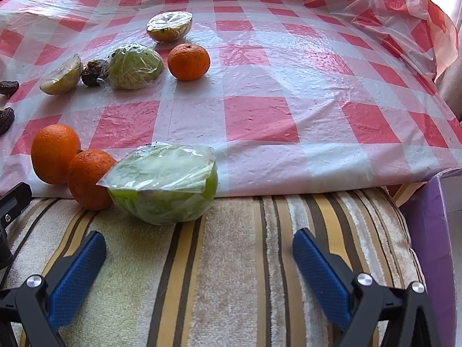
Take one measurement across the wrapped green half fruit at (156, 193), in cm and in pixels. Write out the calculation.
Physical span ≈ 4.4 cm
Opposite edges: (154, 224), (161, 142)
Apparent span = √((161 - 154)² + (224 - 142)²) = 82 px
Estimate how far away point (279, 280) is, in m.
0.090
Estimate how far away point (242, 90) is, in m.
0.196
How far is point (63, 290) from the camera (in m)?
0.064
